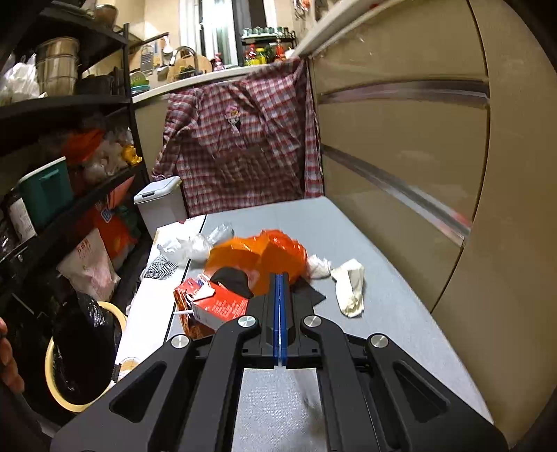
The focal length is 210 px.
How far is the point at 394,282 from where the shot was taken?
0.31m

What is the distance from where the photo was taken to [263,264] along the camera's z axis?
28.0 cm

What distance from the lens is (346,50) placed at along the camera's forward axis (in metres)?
0.35

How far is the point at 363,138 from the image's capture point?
41.2 cm

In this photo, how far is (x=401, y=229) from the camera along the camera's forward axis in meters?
0.34

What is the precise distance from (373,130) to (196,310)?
1.408 feet

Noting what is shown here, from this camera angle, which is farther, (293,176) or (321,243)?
(293,176)

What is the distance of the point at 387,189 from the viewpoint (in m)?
0.36

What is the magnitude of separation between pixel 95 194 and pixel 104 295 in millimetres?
359

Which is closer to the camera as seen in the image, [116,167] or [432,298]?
[432,298]

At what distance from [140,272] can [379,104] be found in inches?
40.85

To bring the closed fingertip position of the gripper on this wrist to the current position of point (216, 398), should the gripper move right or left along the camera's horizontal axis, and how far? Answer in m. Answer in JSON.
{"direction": "left", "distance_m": 0.018}

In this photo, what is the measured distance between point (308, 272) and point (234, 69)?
98.8 cm

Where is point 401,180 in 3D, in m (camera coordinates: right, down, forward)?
(0.210, -0.081, 0.315)

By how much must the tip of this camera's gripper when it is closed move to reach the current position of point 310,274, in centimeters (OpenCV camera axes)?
(5.1, 4.0, 21.8)

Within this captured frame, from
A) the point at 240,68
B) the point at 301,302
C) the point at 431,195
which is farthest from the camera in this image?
the point at 240,68

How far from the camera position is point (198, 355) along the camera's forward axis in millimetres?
66

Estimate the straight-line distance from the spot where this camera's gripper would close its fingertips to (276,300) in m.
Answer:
0.03

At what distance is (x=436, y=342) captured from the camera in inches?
7.80

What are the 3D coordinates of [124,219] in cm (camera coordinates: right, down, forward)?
(-75.9, -4.0, 85.9)

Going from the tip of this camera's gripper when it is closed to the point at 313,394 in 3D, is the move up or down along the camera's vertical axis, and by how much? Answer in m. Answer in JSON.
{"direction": "down", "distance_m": 0.149}

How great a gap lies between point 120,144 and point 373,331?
126.5 centimetres

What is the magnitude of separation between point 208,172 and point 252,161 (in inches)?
10.31

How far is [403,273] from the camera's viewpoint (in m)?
0.34

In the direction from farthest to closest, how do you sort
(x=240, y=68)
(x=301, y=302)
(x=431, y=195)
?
(x=240, y=68), (x=431, y=195), (x=301, y=302)

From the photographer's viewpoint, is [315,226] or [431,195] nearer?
[431,195]

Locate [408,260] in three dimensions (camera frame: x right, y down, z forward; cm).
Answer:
(22.9, 5.7, 32.5)
